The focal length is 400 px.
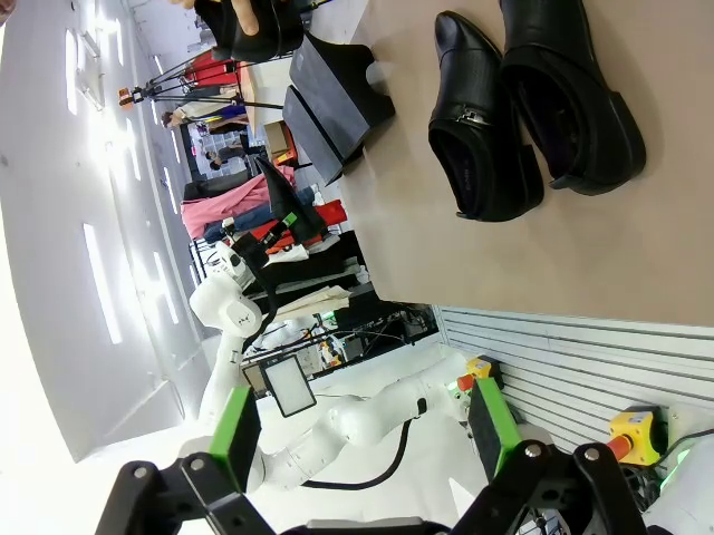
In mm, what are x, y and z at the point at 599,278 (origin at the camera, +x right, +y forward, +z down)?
(265, 390, 4)

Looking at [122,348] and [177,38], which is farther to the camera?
[177,38]

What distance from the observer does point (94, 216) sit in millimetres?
3431

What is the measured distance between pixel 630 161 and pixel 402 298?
779 millimetres

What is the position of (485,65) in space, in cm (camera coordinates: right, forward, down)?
(14.5, 40.2, -23.8)

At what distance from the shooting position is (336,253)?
2293mm

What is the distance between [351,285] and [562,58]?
7.207 ft

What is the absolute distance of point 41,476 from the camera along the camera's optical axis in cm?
163.9

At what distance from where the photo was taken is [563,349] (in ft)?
2.233

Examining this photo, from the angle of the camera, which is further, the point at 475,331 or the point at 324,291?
the point at 324,291

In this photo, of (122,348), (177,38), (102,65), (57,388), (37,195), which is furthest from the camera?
(177,38)

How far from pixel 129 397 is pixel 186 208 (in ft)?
6.855

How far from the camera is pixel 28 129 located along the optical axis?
223.7 centimetres

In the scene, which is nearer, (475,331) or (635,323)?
(635,323)

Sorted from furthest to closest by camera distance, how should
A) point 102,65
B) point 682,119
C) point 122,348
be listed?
point 102,65
point 122,348
point 682,119

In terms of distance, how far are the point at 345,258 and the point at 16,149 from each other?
248.6 centimetres

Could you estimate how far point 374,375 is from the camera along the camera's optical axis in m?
1.384

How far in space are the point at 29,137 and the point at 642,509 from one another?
149.53 inches

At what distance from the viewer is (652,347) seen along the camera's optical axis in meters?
0.470

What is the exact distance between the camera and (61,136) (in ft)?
9.455

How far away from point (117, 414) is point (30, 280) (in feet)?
4.398

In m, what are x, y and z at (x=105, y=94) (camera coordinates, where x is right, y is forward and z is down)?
(-3.402, 4.353, -2.442)

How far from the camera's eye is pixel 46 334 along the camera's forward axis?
2.072 meters
